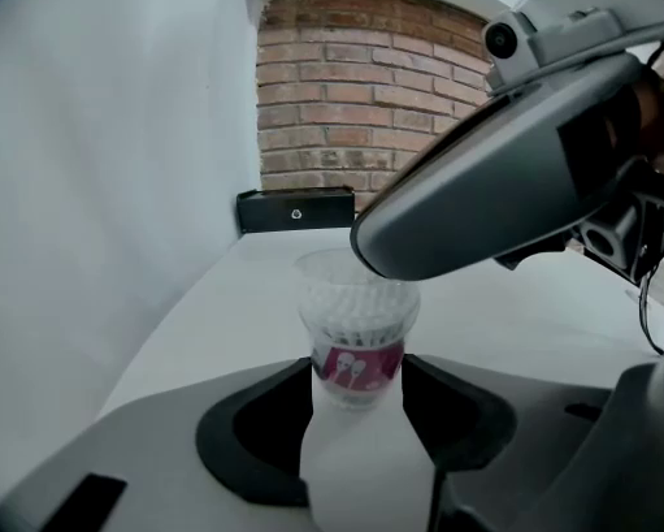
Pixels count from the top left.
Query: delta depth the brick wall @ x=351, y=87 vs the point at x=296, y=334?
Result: 9.2 inches.
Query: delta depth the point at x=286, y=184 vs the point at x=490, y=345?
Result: 14.5 inches.
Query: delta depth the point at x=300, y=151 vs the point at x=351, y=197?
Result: 3.0 inches.
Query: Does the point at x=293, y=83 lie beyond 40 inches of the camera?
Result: Nope.
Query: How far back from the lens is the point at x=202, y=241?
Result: 11.5 inches.
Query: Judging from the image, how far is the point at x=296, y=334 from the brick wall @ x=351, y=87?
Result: 22.2 inches.
